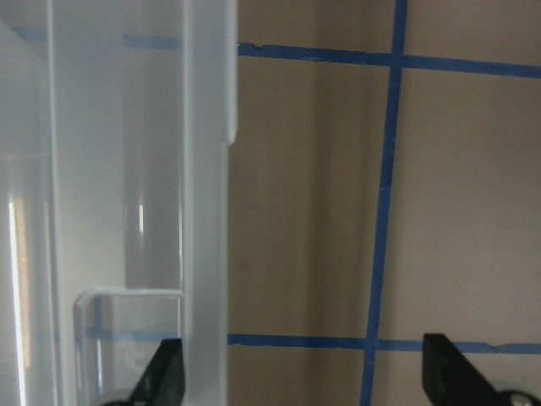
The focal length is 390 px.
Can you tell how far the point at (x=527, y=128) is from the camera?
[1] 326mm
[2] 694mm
1
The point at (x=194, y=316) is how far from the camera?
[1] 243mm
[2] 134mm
1
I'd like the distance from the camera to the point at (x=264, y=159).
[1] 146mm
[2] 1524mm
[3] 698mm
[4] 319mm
4
